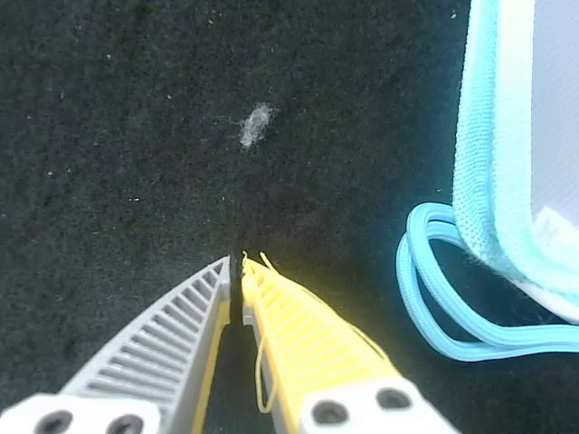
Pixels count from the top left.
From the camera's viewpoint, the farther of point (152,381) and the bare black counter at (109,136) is the bare black counter at (109,136).
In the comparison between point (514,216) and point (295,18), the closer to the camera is point (514,216).
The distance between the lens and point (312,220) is 16 cm.
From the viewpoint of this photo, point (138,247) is 15 cm away.
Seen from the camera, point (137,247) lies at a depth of 15 cm.
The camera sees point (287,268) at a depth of 15 cm.
